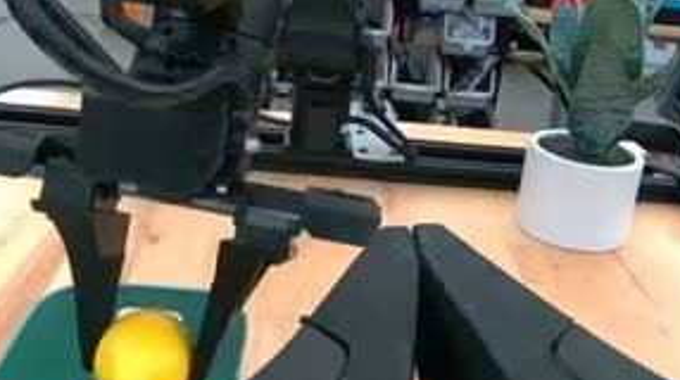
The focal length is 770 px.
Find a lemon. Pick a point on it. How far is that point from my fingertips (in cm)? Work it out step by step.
Where the fingertips would meet: at (409, 257), depth ≈ 10.9 cm
Lemon: at (143, 359), depth ≈ 32.0 cm
Ahead = object depth - fingertip depth = 32.0 - 10.9 = 21.1 cm
Right of the fingertips ≈ -9.0 cm
Down from the fingertips ≈ 7.9 cm
Total distance = sqrt(ahead^2 + right^2 + down^2) = sqrt(21.1^2 + (-9.0)^2 + 7.9^2) = 24.3 cm
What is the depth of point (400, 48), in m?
2.367
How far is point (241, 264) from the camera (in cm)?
32.6
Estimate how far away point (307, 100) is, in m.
0.716
